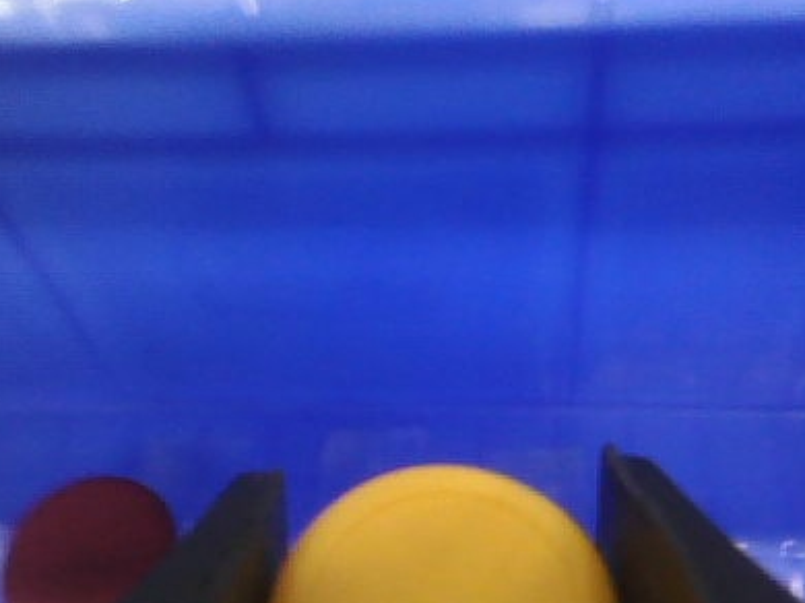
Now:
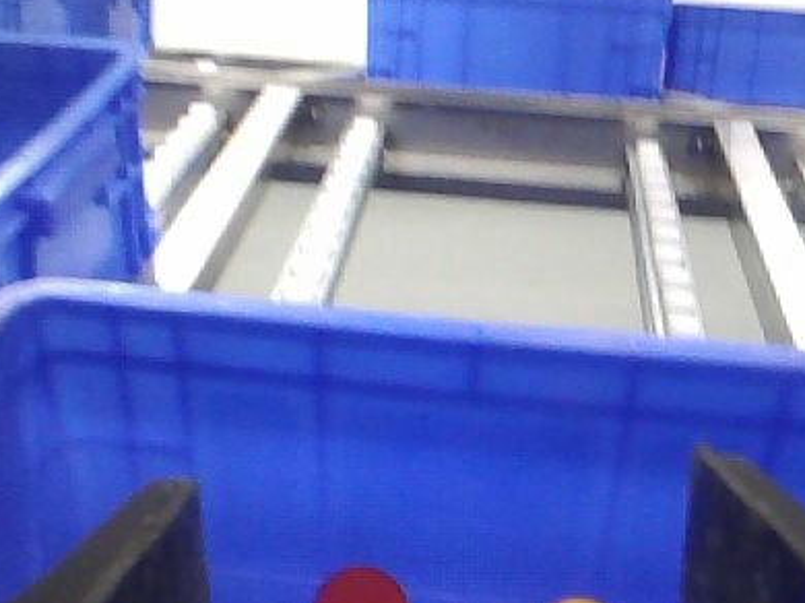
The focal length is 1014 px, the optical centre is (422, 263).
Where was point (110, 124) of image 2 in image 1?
out of view
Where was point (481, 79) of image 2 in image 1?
out of view
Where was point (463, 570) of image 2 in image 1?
[342, 385]
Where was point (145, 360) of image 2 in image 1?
out of view
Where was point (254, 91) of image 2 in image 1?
out of view
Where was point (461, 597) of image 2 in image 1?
[348, 417]
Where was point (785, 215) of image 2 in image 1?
out of view
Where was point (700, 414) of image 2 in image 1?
[743, 123]
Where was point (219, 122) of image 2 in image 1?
out of view
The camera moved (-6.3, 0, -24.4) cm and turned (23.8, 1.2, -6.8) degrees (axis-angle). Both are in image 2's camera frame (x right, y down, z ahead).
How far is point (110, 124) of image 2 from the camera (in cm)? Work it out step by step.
In image 1: out of view, so can't triangulate
Depth ≈ 68.0 cm
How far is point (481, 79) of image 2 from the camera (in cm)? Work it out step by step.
In image 1: out of view, so can't triangulate
Depth ≈ 147.2 cm
